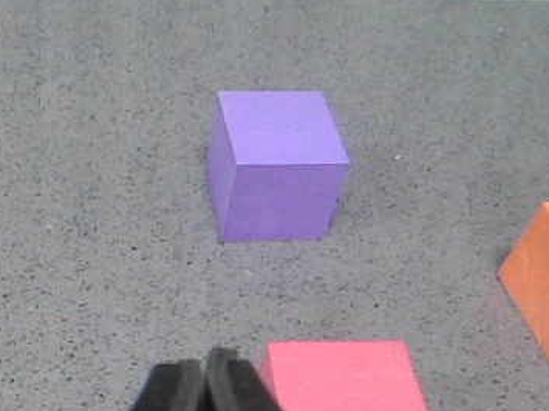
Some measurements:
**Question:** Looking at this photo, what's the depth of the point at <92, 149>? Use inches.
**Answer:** 18.1

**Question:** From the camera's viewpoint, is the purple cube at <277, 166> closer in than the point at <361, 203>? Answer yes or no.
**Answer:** yes

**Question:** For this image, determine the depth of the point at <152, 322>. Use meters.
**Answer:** 0.376

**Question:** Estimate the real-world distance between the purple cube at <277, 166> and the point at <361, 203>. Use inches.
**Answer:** 3.7

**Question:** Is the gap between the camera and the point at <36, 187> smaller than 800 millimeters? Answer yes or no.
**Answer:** yes

